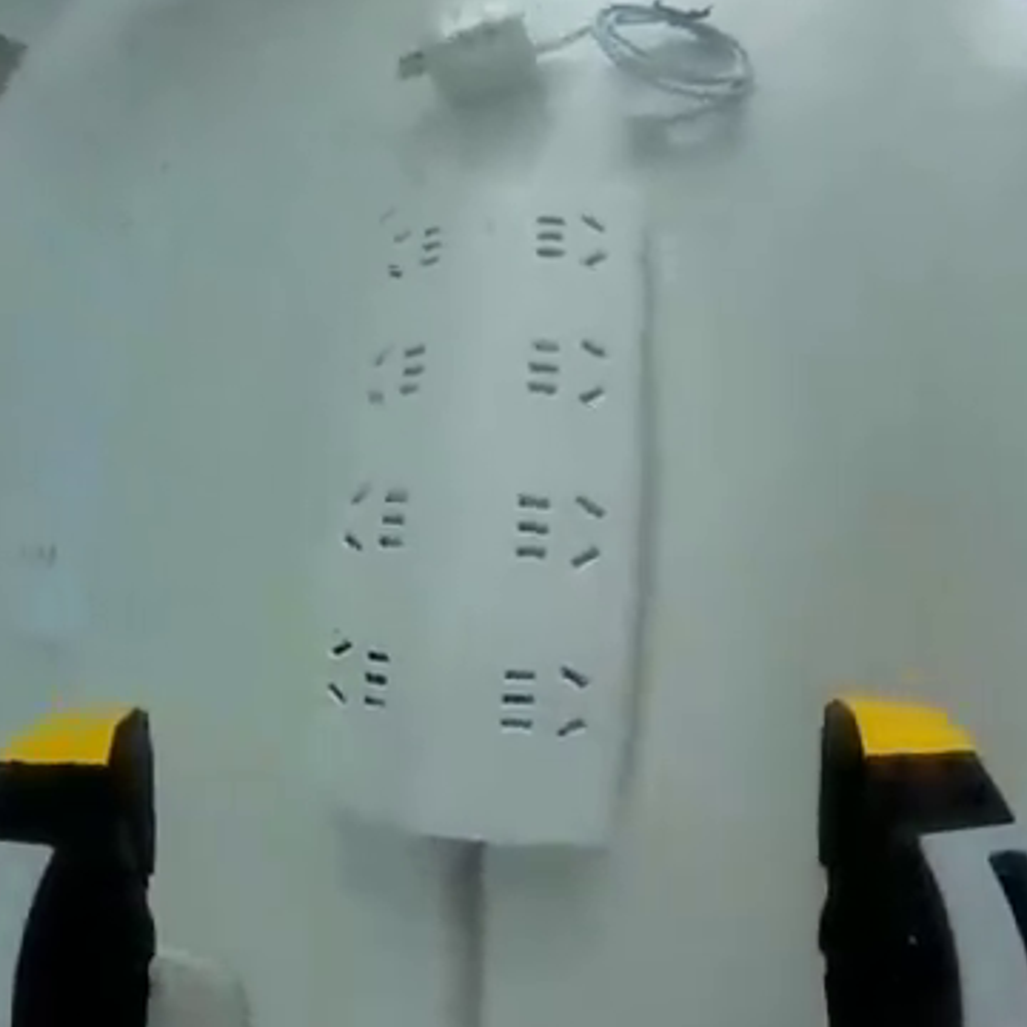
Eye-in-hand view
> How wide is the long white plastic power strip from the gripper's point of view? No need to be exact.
Approximately 4 in
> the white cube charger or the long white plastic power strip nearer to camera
The long white plastic power strip
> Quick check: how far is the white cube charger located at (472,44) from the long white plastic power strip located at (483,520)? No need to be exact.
Approximately 8 in
